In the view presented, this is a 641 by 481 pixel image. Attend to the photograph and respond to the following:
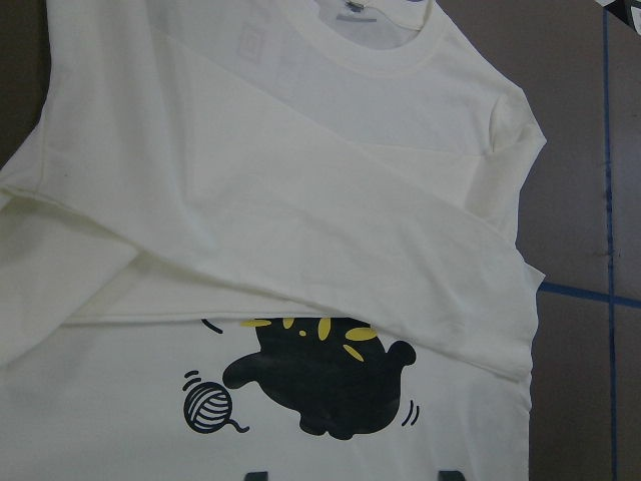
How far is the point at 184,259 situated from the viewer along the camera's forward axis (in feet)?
0.997

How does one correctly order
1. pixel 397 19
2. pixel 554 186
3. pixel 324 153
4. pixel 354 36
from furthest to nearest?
1. pixel 554 186
2. pixel 397 19
3. pixel 354 36
4. pixel 324 153

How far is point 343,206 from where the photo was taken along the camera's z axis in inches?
14.80

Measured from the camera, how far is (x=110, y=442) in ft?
0.887

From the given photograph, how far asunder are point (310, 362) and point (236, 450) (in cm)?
7.8

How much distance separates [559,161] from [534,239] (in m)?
0.111

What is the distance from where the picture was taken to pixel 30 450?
0.820ft

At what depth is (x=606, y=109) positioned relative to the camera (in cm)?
61.2

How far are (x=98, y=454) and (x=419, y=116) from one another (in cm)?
36.4

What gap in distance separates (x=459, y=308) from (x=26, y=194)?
34.8 centimetres

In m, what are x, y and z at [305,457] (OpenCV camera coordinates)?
(-0.011, 0.152, 0.330)

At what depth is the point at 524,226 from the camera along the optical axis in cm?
49.4

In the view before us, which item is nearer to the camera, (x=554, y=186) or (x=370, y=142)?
(x=370, y=142)

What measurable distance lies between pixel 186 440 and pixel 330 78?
0.952 ft

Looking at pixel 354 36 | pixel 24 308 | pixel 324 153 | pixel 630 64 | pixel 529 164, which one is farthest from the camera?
pixel 630 64

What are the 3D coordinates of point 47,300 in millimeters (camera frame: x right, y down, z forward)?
(-152, 32, 259)

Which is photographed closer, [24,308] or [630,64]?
[24,308]

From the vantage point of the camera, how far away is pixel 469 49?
483 mm

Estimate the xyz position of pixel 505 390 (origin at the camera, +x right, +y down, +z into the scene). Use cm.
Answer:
(17.7, 14.1, 44.7)

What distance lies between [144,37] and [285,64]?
105 millimetres

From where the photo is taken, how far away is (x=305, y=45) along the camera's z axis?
375mm

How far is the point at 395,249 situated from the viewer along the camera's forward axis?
0.398 meters

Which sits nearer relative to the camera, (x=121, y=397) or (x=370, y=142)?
(x=121, y=397)
